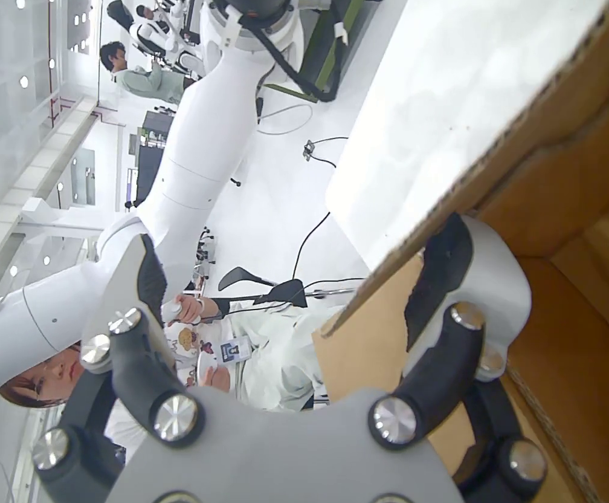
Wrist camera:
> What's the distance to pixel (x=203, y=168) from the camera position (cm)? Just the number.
29.8
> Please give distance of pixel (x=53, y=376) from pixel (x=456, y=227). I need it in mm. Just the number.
1040
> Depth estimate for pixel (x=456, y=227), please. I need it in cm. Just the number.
9.5
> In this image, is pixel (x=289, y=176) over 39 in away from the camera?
yes
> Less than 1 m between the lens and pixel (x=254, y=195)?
no
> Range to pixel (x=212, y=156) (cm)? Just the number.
29.1
